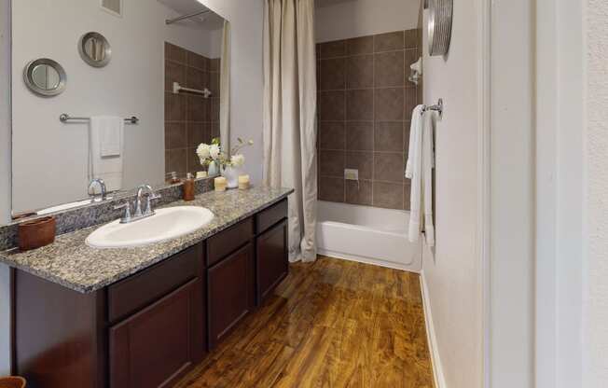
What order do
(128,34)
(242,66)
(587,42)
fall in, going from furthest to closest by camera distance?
(242,66)
(128,34)
(587,42)

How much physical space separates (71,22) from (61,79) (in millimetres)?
274

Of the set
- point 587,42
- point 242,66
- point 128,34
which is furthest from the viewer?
point 242,66

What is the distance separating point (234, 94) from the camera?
8.26ft

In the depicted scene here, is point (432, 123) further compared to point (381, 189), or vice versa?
point (381, 189)

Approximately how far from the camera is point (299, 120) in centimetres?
281

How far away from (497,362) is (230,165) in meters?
2.09

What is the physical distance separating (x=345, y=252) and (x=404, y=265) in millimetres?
564

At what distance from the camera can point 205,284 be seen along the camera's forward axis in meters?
1.43

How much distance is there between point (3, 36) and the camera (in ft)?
3.76

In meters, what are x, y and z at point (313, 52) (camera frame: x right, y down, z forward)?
(0.09, -1.31, 2.70)

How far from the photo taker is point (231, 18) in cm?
240

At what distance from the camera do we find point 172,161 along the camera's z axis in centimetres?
196

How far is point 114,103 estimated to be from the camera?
1539mm

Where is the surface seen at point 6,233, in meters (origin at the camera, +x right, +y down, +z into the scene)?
(-1.16, 0.15, 1.14)

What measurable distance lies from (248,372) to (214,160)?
4.74ft

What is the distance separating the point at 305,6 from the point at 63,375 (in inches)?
117

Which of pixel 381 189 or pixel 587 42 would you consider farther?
pixel 381 189

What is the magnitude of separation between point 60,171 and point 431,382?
6.69 ft

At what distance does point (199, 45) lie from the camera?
2.10 m

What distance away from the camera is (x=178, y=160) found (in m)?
2.00

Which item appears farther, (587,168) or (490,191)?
(490,191)

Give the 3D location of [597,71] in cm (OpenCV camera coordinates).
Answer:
(38, -16, 38)
